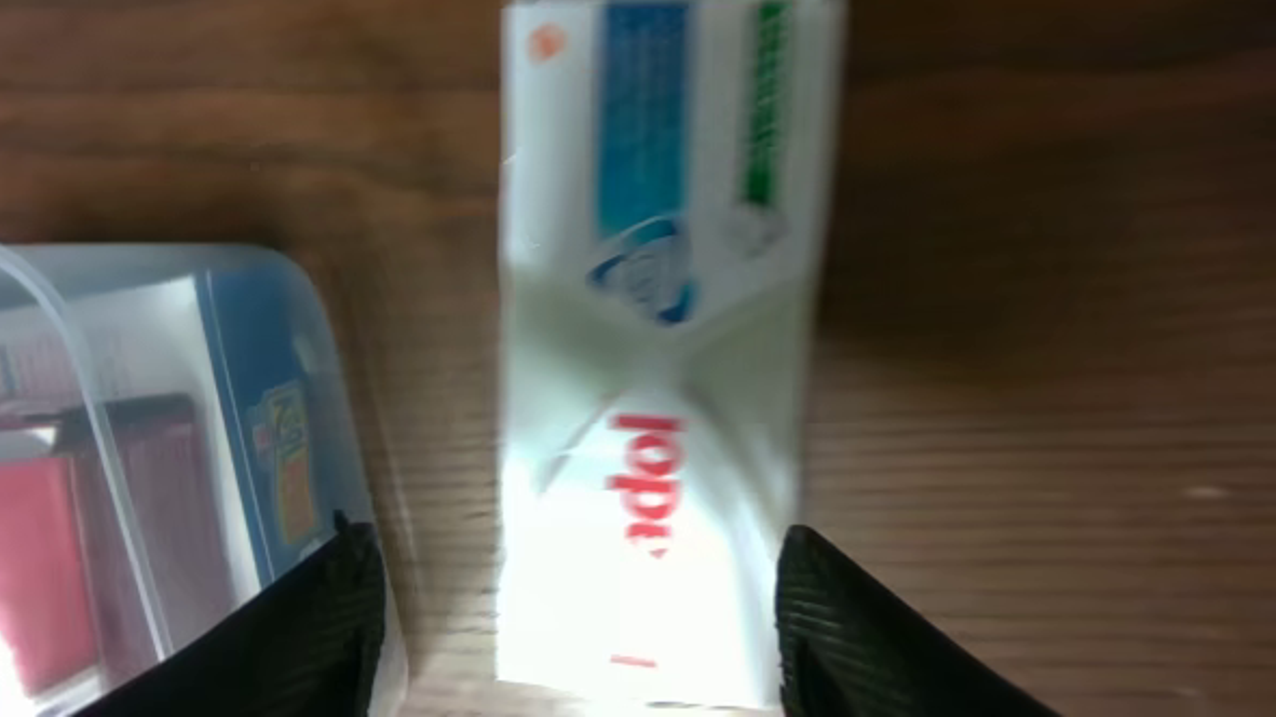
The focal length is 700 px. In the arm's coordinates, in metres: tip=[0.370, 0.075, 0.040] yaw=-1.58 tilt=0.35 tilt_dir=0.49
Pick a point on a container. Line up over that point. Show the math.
Container: at (35, 370)
Going straight down, the gripper lands at: (606, 504)
Error right in the picture ≈ -0.136 m
Error up in the picture ≈ 0.016 m
Picture right, in the arm's axes = (cos(yaw), sin(yaw)) = (cos(-1.58), sin(-1.58)) = (-0.009, -1.000)
Picture up, in the arm's axes = (-sin(yaw), cos(yaw)) = (1.000, -0.009)
Move = error right × picture right + error up × picture up = -0.136 × (-0.009, -1.000) + 0.016 × (1.000, -0.009) = (0.017, 0.136) m
New position = tip + move = (0.370, 0.075) + (0.017, 0.136) = (0.387, 0.211) m
Distance to move = √(0.017² + 0.136²) = 0.137 m
Lined up before moving (within 0.02 m)? 0.137 ≥ 0.02, so no
